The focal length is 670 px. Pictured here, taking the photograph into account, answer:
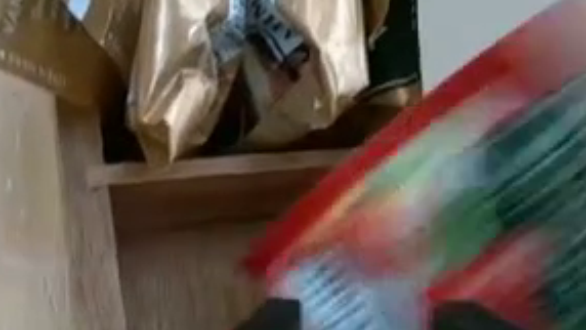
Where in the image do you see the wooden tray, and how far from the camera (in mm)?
[197,187], 141 mm

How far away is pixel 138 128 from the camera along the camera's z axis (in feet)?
0.363

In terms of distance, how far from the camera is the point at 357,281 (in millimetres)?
120

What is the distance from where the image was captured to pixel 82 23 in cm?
10.9

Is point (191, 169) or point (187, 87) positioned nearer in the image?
point (187, 87)

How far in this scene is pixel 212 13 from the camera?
11.0 cm

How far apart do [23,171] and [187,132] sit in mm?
77

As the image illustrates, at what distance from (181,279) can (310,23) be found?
83 mm

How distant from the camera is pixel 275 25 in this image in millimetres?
123

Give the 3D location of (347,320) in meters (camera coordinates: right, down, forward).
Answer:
(0.010, 0.028, 0.120)

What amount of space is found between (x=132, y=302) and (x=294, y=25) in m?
0.084

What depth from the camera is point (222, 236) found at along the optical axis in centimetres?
17.7

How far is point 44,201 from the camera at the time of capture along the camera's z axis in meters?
0.168

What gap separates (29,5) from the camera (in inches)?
4.56

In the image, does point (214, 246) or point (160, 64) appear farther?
point (214, 246)

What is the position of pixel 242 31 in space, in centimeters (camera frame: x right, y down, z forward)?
(-0.9, -2.4, 12.0)

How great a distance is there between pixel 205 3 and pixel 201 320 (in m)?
0.089

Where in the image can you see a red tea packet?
(507,240)
